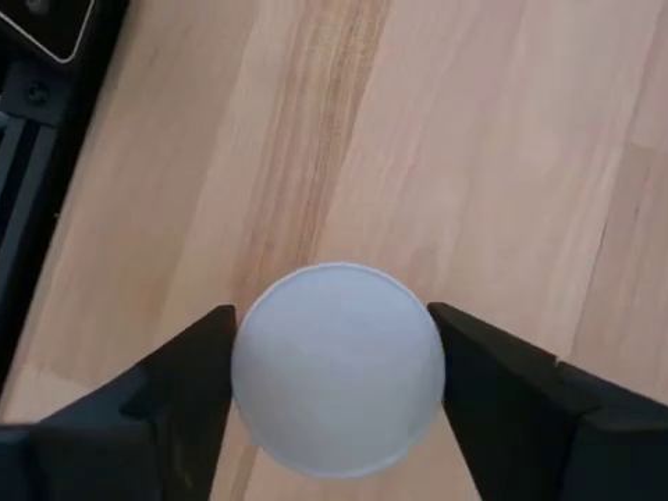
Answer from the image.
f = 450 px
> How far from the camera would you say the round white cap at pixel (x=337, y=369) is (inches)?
That's 3.6 in.
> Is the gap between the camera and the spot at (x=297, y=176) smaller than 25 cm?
Yes
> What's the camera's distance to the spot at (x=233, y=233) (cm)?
That's 15.7 cm.
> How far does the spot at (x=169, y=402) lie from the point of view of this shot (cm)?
Somewhere near 6.2 cm.
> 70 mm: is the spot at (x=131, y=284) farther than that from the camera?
Yes
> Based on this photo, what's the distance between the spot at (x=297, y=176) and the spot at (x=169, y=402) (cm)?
It comes to 10.9 cm.
